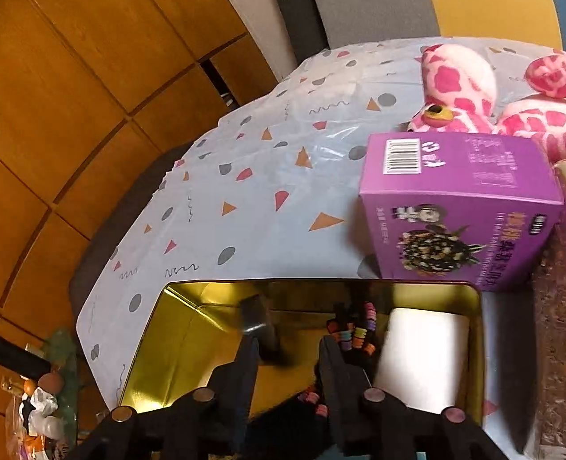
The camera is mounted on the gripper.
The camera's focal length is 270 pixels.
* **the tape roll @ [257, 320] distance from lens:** 19.0 centimetres
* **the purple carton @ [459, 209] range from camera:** 12.0 centimetres
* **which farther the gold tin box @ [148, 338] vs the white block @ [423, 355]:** the gold tin box
